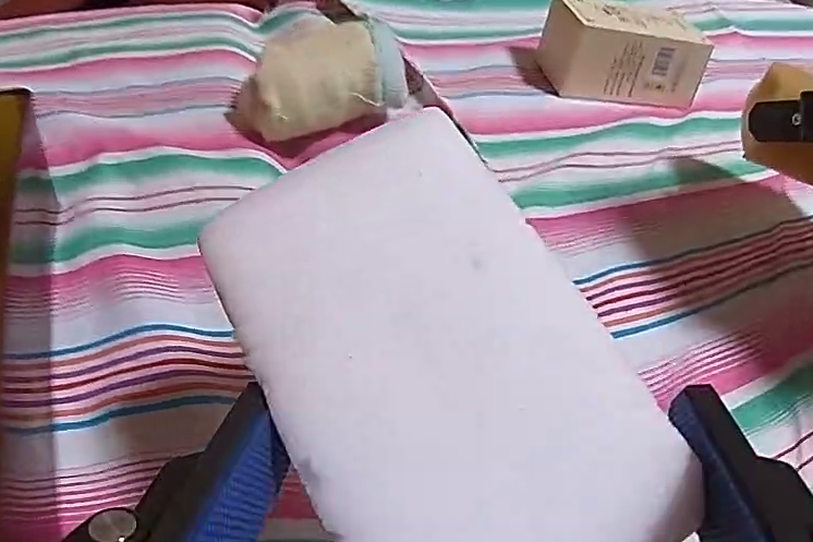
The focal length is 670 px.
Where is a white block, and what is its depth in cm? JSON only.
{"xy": [477, 447], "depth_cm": 9.9}
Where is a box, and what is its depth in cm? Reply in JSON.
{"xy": [598, 48], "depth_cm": 37.9}
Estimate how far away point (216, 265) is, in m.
0.119
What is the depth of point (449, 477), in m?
0.097
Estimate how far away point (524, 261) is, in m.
0.116
